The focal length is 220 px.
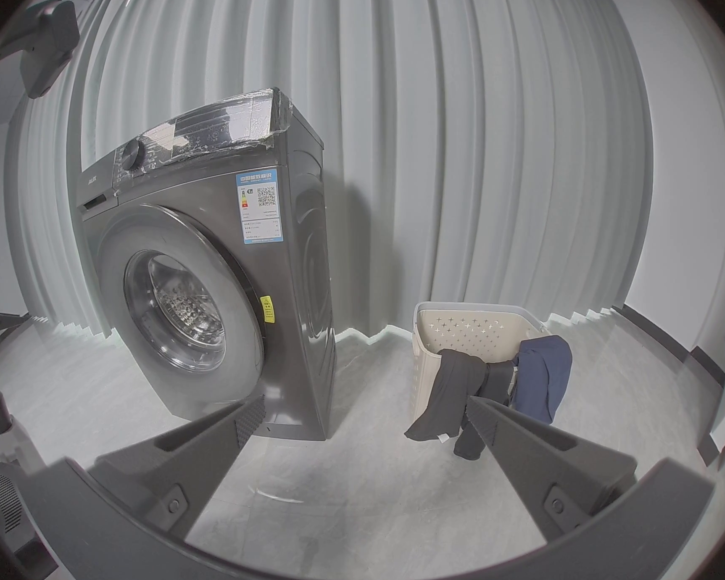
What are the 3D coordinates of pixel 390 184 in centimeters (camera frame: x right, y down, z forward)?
(11.1, -42.1, 82.4)

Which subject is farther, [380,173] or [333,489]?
[380,173]

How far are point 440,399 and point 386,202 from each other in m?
0.721

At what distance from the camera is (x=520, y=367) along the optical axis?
15.76 inches

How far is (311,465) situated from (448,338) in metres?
0.573

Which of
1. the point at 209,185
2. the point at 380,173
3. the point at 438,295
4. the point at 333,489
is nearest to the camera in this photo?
the point at 209,185

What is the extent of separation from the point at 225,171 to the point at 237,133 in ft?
0.198

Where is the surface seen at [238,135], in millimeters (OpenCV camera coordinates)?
(-174, -218, 245)

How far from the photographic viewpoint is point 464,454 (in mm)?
453

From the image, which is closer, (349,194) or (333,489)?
(333,489)

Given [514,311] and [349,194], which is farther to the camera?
[349,194]

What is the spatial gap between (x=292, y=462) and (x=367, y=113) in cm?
115.9

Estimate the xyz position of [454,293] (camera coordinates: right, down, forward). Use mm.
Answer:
(429, 15, 976)

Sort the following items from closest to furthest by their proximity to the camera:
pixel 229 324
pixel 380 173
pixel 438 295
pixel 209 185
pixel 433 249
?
pixel 209 185
pixel 229 324
pixel 380 173
pixel 433 249
pixel 438 295

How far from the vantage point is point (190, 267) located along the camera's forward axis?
311 mm

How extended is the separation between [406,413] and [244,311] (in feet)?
2.019

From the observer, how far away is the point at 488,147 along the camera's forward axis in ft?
2.494

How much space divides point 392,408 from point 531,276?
90.9cm

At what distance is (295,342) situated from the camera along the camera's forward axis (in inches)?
15.88

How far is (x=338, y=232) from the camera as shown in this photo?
888mm

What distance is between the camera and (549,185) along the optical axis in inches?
29.43

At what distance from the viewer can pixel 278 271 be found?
0.343 meters

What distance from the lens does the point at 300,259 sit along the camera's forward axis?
1.252ft
